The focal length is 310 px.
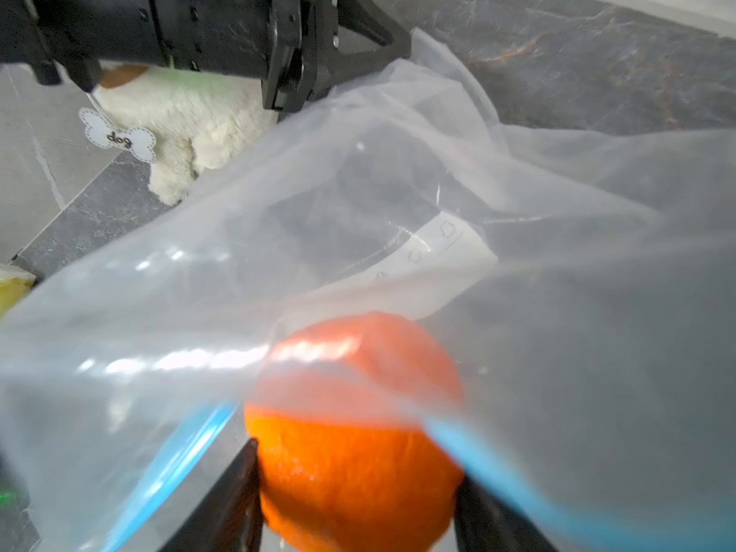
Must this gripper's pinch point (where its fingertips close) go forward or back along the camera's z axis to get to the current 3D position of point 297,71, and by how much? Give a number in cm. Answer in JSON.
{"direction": "forward", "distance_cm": 8.8}

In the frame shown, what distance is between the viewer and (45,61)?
0.467ft

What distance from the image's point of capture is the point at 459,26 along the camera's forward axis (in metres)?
0.30

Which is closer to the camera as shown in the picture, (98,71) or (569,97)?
(98,71)

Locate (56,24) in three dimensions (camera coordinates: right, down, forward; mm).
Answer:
(-145, -109, 142)

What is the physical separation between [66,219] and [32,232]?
6.9cm

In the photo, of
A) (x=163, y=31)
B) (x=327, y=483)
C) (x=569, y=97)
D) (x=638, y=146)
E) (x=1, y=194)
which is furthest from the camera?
(x=1, y=194)

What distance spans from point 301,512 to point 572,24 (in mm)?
372

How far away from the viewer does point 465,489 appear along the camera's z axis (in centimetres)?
8.6

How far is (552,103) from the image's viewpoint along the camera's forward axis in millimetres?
248

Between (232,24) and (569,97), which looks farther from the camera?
(569,97)

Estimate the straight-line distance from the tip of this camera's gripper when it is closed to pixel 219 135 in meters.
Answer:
0.28

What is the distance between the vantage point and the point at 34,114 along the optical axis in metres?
0.39

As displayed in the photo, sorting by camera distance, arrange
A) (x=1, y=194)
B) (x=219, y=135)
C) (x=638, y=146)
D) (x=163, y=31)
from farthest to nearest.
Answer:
(x=1, y=194) → (x=219, y=135) → (x=638, y=146) → (x=163, y=31)

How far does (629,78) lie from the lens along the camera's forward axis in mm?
238

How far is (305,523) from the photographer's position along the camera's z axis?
75mm

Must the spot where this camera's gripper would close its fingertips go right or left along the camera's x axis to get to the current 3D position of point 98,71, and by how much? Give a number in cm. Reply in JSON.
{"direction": "left", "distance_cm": 14.5}

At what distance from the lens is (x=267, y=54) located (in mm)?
173

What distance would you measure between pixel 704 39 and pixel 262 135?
0.35 m

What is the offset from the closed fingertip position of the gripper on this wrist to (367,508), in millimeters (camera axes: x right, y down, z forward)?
(0, 0, -23)

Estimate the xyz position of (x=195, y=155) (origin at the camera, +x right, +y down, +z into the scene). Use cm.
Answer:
(-16.2, -10.5, 28.8)

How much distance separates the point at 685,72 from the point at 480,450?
30.5 cm

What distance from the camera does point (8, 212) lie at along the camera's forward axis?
1.408ft

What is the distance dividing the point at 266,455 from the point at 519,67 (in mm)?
322

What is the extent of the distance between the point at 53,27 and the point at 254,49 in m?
0.09

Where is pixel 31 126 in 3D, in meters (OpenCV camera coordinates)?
(-0.434, -0.180, 0.394)

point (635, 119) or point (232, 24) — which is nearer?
point (232, 24)
